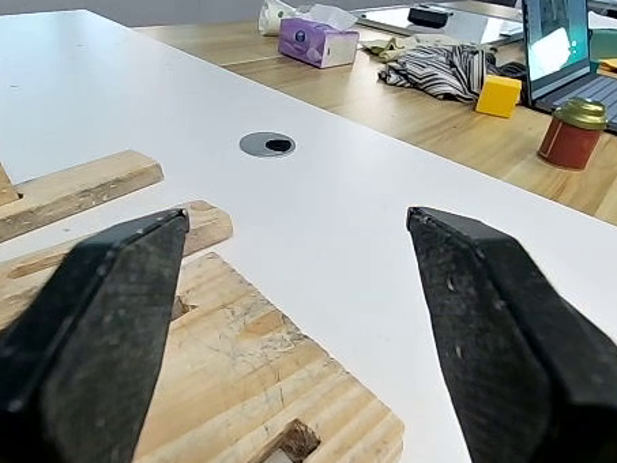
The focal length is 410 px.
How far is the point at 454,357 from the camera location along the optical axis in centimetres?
8.0

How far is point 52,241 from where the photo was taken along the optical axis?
0.280m

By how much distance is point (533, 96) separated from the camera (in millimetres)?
648

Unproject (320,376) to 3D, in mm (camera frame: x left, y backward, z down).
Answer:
(-5, -189, 65)

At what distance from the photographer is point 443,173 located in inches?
16.62

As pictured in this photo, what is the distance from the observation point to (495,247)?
2.81 inches

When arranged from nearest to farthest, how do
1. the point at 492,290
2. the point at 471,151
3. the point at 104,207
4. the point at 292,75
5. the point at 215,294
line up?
the point at 492,290 → the point at 215,294 → the point at 104,207 → the point at 471,151 → the point at 292,75

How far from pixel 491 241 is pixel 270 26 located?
94.2 cm

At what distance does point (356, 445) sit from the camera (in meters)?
0.169

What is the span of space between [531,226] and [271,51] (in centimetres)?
63.7

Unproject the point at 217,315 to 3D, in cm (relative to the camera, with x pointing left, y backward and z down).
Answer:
(4.6, -20.9, 4.2)

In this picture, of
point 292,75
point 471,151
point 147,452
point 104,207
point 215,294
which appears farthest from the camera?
point 292,75

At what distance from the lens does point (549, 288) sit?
64 millimetres

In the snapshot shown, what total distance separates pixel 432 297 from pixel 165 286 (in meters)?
0.058

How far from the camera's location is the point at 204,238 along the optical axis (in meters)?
0.292

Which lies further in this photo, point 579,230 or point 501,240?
point 579,230

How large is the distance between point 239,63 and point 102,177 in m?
0.467

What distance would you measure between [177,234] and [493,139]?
0.521m

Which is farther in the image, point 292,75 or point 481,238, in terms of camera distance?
point 292,75

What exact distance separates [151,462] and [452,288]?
0.135 m

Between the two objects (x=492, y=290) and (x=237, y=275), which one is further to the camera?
(x=237, y=275)

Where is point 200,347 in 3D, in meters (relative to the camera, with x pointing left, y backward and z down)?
(0.050, -0.192, 0.054)

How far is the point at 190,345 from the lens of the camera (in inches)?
7.62
